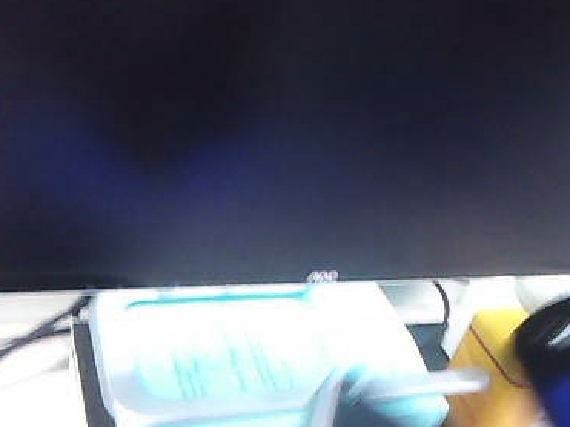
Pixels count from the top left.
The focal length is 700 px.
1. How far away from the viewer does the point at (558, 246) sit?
0.583 meters
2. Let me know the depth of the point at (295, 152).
0.439 meters
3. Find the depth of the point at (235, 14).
0.374 meters
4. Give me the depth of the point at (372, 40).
0.408 meters
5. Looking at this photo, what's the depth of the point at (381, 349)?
0.598 meters
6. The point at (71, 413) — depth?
0.591 meters
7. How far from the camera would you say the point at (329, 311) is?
0.625 meters
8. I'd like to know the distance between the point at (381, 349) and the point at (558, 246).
0.176 meters
